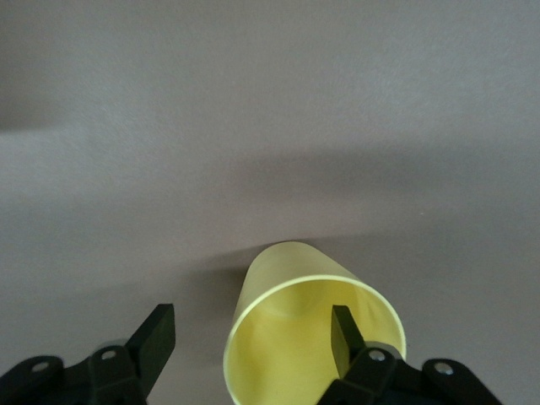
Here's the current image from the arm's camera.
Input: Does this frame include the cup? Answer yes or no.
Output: yes
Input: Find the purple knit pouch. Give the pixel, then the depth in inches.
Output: I don't see any purple knit pouch in this image.
